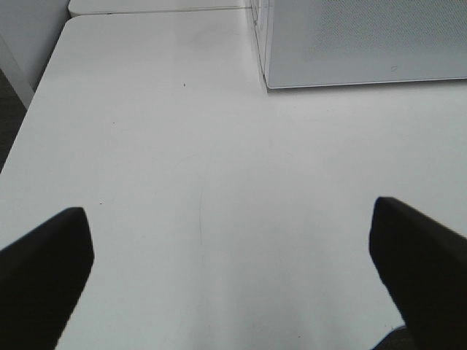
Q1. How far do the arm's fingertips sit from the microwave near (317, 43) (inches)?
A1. About 16.2 inches from the microwave near (317, 43).

